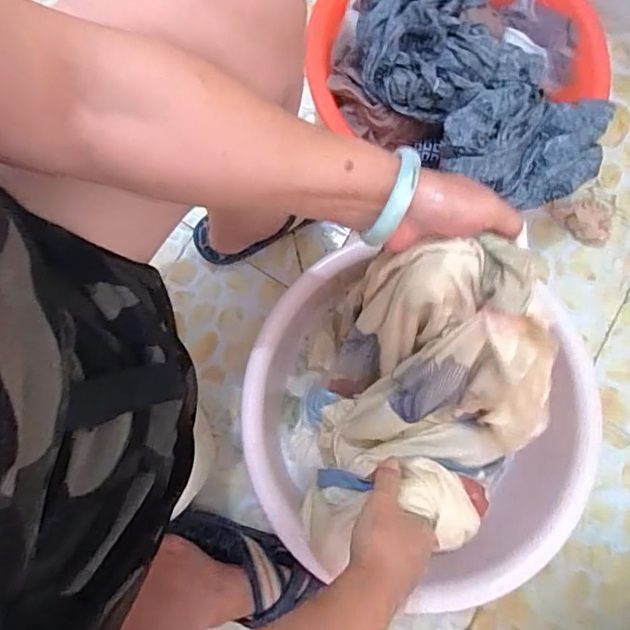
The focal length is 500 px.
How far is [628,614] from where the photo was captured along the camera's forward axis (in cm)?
68.8

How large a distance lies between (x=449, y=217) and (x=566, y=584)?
1.941ft

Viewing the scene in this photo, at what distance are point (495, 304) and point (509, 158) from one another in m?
0.265

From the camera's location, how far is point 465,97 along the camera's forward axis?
0.551 meters

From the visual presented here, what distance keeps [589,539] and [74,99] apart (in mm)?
762

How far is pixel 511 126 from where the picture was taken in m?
0.552

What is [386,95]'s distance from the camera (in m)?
0.563

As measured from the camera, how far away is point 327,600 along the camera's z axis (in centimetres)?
38.0

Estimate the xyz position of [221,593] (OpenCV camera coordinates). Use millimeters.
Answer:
(-99, 296, 616)

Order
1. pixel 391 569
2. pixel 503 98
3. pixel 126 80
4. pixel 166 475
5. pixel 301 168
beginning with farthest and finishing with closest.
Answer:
pixel 503 98 → pixel 166 475 → pixel 391 569 → pixel 301 168 → pixel 126 80

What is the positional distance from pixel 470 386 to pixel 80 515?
0.998 feet

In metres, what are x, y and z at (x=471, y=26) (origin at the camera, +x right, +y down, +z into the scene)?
(0.187, -0.346, 0.543)

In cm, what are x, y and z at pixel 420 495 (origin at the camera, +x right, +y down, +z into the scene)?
(9.9, 15.9, 48.6)

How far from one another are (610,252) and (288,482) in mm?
554

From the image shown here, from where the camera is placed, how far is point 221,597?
0.611 metres

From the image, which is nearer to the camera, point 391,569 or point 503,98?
point 391,569

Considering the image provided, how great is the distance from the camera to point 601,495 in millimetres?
694

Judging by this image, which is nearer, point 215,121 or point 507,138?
point 215,121

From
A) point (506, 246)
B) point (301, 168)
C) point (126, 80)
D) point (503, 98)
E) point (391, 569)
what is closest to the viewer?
point (126, 80)

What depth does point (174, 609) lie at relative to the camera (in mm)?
577

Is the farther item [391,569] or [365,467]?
[365,467]

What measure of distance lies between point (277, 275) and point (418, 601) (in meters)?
0.421

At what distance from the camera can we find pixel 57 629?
38.8 cm
